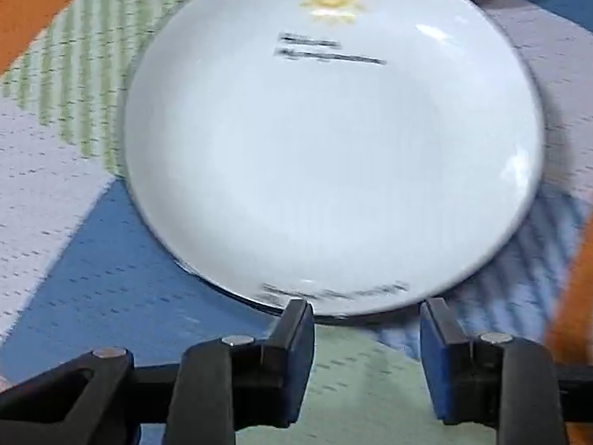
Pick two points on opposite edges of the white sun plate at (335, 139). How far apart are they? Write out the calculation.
True span ≈ 19.8 cm
Opposite edges: (124, 95), (541, 175)
Span in pixels = √((541 - 124)² + (175 - 95)²) = 425 px
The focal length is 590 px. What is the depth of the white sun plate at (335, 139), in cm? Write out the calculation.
Depth = focal length × true span / span in pixels = 590 × 19.8 / 425 = 27.5 cm
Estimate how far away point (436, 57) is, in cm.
31.2
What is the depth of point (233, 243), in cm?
25.5
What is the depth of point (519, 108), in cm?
28.2
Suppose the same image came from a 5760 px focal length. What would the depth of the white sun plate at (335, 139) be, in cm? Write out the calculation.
Depth = focal length × true span / span in pixels = 5760 × 19.8 / 425 = 268.3 cm
